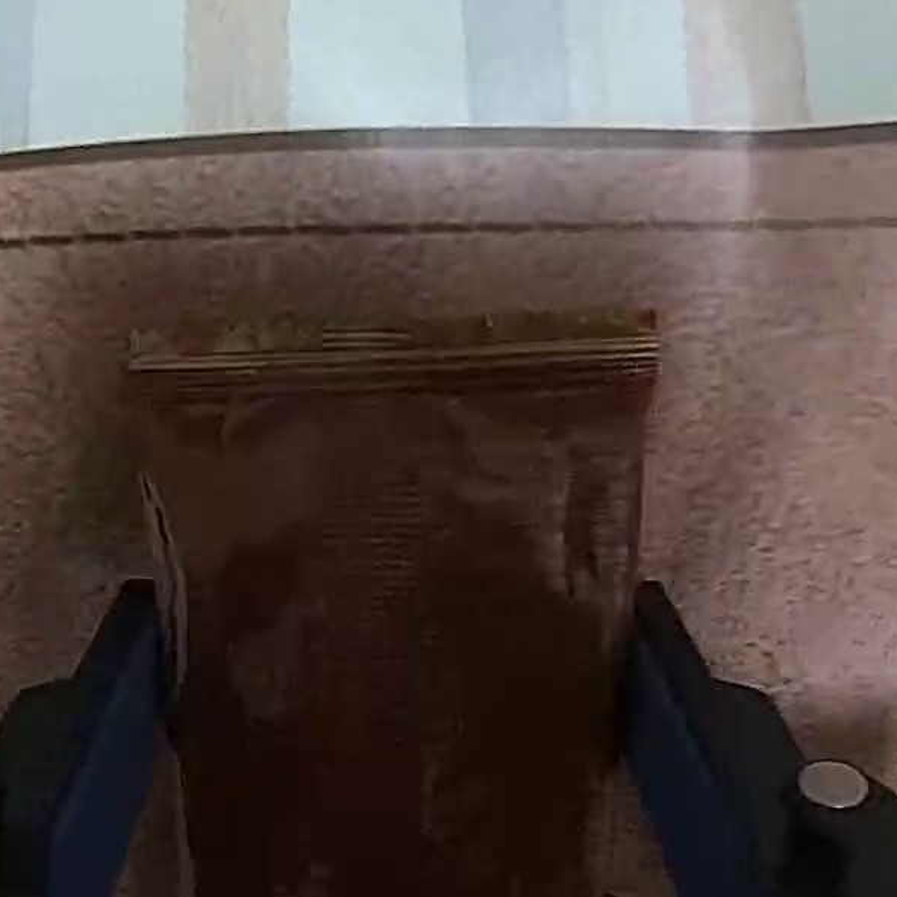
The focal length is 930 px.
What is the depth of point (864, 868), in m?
0.063
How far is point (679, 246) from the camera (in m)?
0.111
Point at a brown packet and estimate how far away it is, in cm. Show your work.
Pixel: (396, 634)
Edges: (175, 645), (624, 631)
Apparent size = √((624 − 175)² + (645 − 631)²) = 449 px
Real size ≈ 5.3 cm
Distance = focal length × real size ÷ apparent size = 930 × 5.3 ÷ 449 = 11.0 cm
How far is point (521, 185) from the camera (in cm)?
11.3
